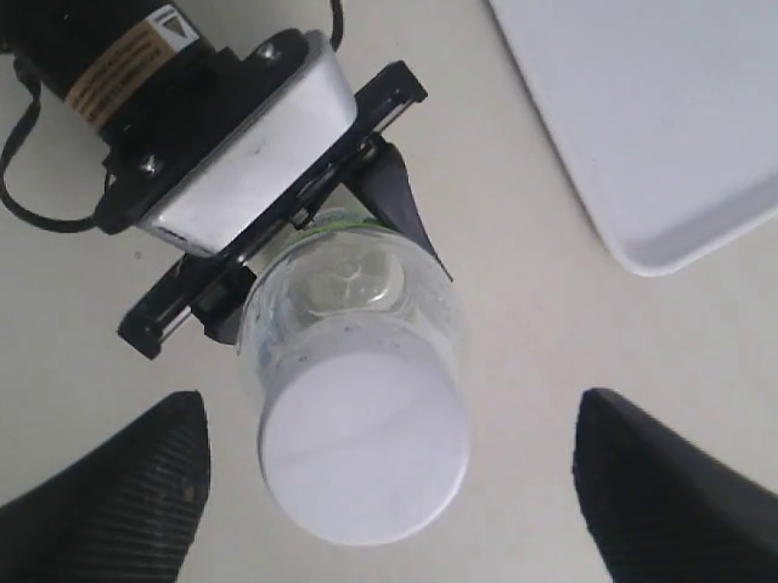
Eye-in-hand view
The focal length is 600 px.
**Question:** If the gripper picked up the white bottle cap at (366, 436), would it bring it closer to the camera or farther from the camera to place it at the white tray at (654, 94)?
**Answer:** Farther

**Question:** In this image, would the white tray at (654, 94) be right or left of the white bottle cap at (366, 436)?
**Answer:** Right

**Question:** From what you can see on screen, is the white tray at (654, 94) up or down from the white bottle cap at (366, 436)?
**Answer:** Up

